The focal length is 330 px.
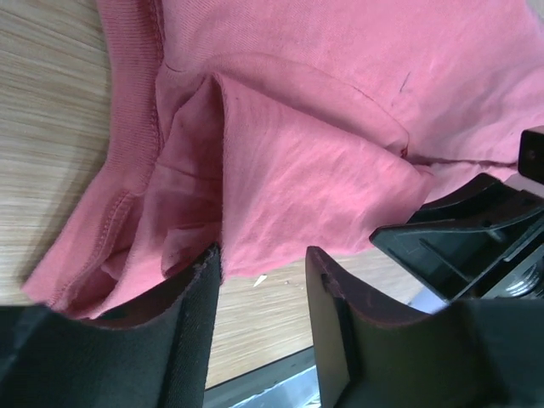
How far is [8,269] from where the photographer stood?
14.7 cm

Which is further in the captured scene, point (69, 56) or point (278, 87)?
point (278, 87)

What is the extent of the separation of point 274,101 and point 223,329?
255 millimetres

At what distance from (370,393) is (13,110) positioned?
0.132m

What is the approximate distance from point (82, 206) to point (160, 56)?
7.0cm

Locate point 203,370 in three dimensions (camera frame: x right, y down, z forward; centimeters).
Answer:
(-2.0, 4.8, 9.7)

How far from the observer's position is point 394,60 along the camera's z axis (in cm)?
19.0

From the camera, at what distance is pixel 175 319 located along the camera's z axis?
68 mm

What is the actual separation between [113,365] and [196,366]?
4.4 centimetres

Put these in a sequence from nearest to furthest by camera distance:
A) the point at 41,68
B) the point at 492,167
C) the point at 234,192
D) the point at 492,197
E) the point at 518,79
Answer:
the point at 41,68
the point at 234,192
the point at 492,197
the point at 518,79
the point at 492,167

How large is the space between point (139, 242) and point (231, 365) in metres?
0.340

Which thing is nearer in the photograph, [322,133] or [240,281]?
[322,133]

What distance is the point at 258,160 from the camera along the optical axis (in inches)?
5.94

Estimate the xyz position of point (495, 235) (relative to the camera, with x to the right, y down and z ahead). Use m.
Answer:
(0.161, 0.021, 0.240)

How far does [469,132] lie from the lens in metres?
0.317

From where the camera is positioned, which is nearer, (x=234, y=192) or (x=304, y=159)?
(x=234, y=192)

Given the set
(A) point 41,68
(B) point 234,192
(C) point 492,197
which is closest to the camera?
(A) point 41,68

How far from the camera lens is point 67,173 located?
133 mm

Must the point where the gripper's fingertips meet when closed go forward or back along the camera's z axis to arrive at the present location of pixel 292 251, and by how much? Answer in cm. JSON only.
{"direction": "forward", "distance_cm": 7.5}

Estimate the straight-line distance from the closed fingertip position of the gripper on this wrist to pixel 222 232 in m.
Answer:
0.025

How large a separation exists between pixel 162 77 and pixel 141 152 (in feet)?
0.104

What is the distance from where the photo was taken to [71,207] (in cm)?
14.4

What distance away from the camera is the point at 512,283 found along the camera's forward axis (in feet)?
0.823

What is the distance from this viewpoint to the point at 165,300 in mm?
80

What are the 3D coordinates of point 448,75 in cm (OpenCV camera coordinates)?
(12.3, -9.2, 23.1)

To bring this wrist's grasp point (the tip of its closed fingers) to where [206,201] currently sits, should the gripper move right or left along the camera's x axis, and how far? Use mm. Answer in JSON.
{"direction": "left", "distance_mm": 29}

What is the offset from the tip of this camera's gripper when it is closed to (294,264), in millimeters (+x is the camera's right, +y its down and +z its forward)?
(24, 38, 172)
